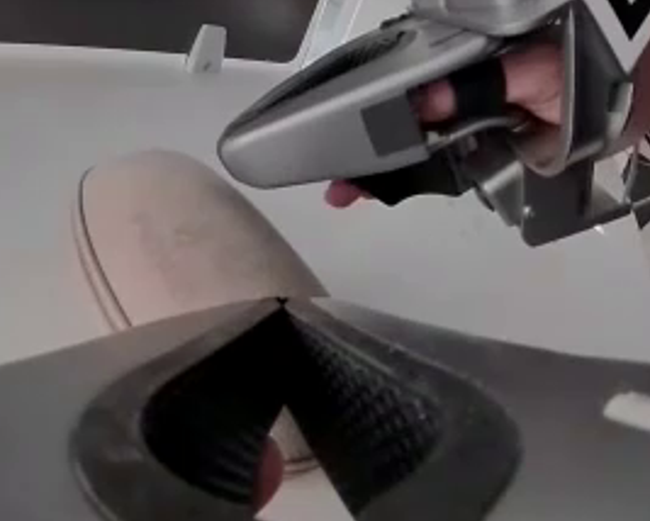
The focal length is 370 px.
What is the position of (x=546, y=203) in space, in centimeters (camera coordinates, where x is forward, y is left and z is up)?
(14.4, -9.3, 1.9)

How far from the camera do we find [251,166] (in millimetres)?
133

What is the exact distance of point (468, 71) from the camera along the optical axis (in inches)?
4.09

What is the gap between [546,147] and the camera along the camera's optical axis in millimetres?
123

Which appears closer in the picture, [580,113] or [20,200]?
[580,113]

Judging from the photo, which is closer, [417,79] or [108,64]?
[417,79]

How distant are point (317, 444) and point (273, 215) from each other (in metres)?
0.169

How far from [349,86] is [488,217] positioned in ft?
1.124

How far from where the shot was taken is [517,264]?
1.164ft

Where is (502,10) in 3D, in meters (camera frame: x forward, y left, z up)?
(0.088, -0.057, 0.070)

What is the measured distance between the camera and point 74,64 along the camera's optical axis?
0.885 feet

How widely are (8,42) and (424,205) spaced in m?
0.427

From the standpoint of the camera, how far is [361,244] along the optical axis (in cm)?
27.9

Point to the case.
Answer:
(157,237)

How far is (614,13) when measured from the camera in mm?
78

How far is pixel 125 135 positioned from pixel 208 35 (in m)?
0.188

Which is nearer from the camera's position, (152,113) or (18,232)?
(18,232)

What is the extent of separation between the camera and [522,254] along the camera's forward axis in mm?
376
